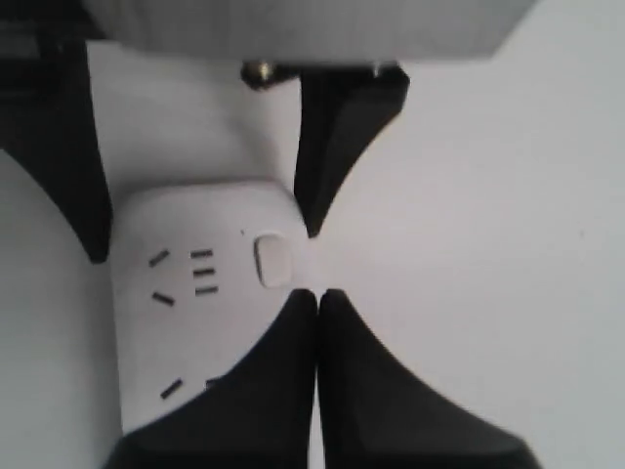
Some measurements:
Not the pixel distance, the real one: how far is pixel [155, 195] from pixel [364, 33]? Somewhere around 12.3 cm.
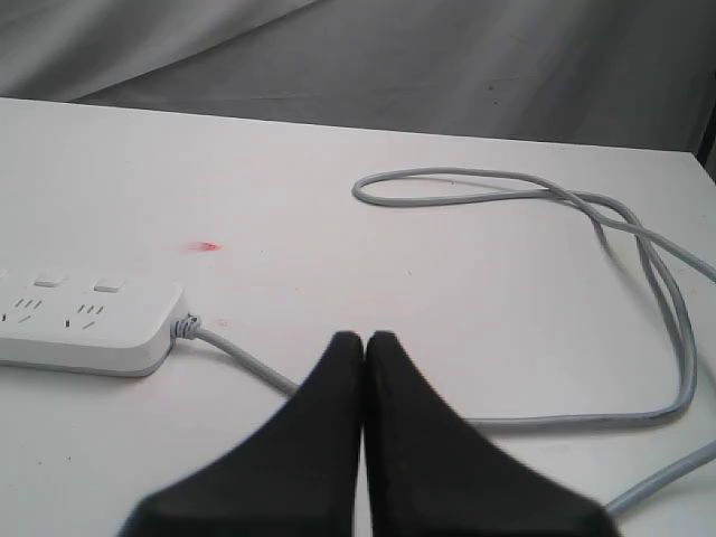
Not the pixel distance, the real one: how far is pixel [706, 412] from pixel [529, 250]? Somewhere around 18.2 cm.
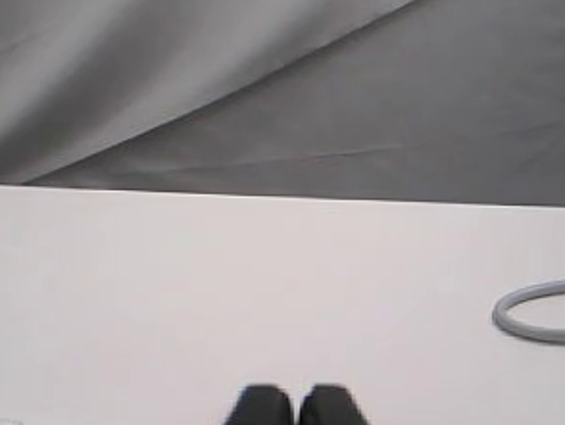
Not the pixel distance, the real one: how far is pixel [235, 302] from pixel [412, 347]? Somewhere around 12.4 cm.
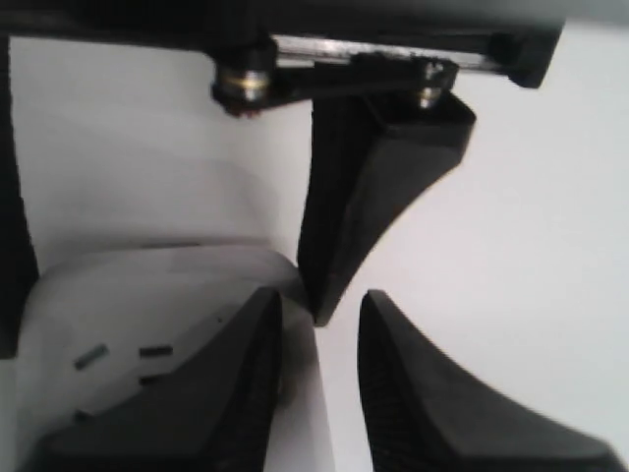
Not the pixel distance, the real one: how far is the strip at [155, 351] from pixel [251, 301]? Somewhere around 2.2 cm.
